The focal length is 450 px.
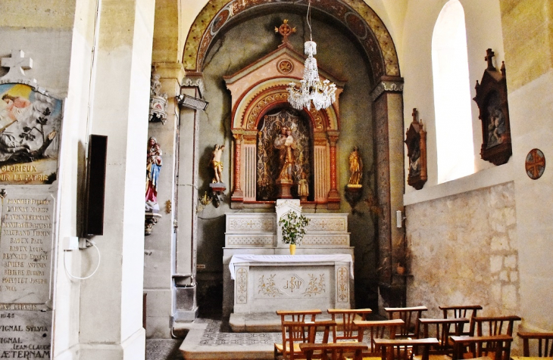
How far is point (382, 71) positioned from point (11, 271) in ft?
23.1

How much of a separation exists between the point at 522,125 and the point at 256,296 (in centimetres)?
474

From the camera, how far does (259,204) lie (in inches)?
349

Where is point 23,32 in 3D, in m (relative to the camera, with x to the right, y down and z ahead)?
(-1.99, -1.16, 3.56)

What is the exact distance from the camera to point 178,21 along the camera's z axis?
7824 mm

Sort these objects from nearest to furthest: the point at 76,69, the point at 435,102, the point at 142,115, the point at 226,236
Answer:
the point at 76,69
the point at 142,115
the point at 435,102
the point at 226,236

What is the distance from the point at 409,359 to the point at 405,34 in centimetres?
600

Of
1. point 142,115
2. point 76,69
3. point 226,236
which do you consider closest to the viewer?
point 76,69

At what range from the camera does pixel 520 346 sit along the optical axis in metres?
4.23

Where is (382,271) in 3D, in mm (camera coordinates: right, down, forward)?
(1903, 1632, 8086)

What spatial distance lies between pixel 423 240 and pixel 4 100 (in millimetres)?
5893

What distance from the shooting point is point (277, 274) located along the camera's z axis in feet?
24.6

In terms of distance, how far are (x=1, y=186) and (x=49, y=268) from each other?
0.70m

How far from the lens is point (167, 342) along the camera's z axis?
6602 mm

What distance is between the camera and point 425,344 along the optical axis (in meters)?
3.24

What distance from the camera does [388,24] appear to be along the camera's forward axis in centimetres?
841

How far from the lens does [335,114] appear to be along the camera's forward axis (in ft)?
30.0

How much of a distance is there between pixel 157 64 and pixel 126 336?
5093mm

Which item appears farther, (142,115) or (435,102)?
(435,102)

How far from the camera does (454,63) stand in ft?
22.4

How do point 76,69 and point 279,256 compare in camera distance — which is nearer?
point 76,69

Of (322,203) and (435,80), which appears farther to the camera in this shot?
(322,203)

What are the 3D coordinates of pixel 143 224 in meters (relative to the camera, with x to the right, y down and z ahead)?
(-1.28, 0.43, 4.35)
